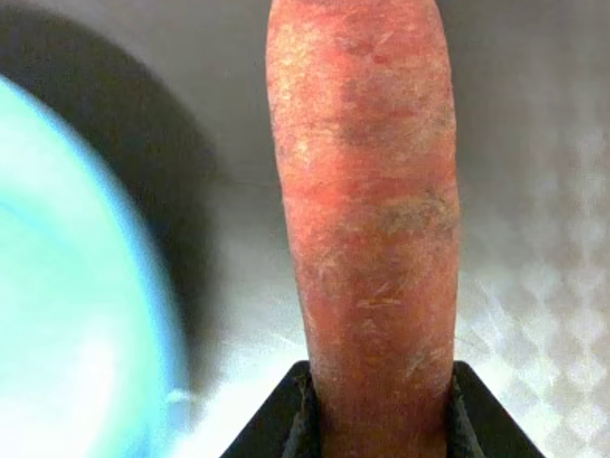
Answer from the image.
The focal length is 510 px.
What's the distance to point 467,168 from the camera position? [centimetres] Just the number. 17.5
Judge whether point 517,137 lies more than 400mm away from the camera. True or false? False.
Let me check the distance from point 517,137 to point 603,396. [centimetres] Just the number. 10.0
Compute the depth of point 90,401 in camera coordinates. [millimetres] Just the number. 185
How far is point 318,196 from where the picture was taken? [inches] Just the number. 2.9
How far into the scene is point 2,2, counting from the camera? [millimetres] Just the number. 187
